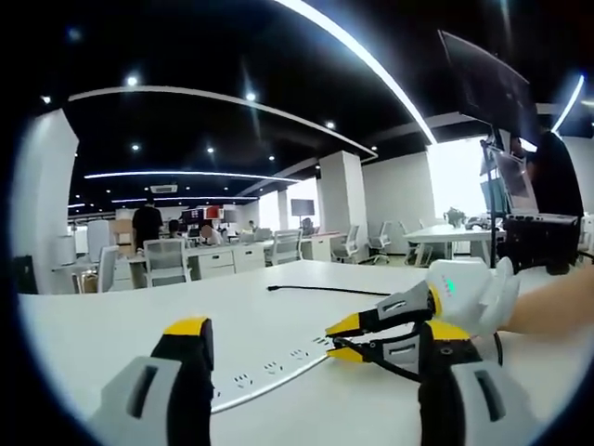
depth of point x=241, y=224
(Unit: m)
6.08 meters

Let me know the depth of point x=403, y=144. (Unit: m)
4.28 meters

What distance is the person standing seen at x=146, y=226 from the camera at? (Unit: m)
2.02 meters

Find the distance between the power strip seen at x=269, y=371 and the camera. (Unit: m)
0.19 meters

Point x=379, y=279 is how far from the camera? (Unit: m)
0.55 meters

